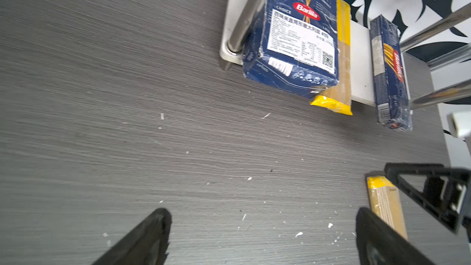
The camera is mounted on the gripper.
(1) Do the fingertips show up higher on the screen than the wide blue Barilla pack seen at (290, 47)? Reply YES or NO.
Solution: NO
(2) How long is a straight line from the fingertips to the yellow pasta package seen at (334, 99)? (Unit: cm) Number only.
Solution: 29.0
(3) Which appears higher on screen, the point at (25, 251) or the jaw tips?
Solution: the jaw tips
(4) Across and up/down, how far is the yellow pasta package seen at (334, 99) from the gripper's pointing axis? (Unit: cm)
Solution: right 13.5 and down 4.8
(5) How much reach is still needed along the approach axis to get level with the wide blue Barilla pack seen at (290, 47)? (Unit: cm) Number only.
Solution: 22.7
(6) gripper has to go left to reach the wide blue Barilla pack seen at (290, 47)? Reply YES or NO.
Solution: NO
